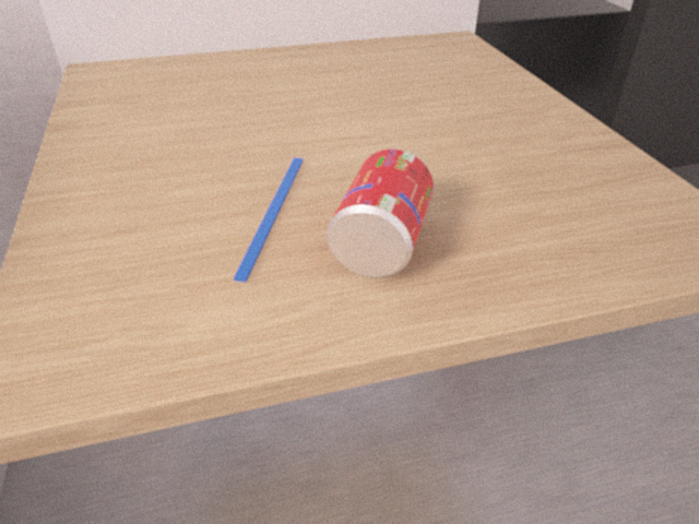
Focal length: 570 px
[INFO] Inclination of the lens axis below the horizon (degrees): 39 degrees
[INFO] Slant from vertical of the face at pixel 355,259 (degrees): 0 degrees
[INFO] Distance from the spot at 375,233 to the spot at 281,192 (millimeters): 174 millimetres
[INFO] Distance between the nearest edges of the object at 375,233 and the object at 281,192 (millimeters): 71 millimetres
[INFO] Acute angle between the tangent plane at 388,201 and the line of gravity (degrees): 72 degrees
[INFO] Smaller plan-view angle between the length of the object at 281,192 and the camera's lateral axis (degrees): 81 degrees
